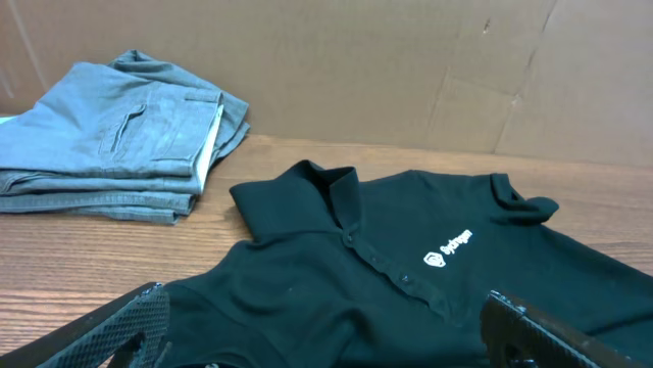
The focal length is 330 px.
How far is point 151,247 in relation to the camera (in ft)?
1.098

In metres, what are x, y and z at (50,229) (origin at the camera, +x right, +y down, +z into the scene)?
(-0.290, 0.046, 0.343)

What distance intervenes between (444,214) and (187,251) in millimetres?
317

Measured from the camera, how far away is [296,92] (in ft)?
1.855

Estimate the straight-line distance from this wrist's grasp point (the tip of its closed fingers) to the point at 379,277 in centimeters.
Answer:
24.2

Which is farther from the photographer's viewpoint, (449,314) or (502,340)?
(449,314)

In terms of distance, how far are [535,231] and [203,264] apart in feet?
1.319

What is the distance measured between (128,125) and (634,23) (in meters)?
0.776

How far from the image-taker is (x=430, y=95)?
577 millimetres

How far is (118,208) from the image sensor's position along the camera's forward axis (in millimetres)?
358

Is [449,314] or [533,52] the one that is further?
[533,52]

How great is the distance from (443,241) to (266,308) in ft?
0.736

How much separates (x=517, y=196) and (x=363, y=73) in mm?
305

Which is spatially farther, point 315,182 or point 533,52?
point 533,52

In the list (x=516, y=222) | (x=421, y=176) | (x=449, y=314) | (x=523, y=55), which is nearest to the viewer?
(x=449, y=314)

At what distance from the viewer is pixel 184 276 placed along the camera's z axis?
0.307 meters

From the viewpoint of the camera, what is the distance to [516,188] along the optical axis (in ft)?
1.741

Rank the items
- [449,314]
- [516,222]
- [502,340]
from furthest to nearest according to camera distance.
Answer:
[516,222], [449,314], [502,340]

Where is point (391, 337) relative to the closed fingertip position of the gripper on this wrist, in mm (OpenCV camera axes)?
(45, 74, 137)

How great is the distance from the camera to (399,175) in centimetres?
50.9

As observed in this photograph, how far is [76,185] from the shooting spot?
344 mm

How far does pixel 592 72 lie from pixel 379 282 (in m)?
0.555

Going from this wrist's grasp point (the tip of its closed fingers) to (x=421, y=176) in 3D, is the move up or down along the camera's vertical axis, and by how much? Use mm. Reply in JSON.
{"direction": "up", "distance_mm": 47}

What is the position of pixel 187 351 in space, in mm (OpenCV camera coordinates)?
(-100, 118, 234)

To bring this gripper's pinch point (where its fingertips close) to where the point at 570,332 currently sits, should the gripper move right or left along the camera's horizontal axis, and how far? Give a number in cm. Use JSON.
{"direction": "right", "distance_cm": 5.0}

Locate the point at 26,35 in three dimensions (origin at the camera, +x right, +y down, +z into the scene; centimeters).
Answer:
(-46.3, -22.9, 50.4)

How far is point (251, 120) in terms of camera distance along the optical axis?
1.940 ft
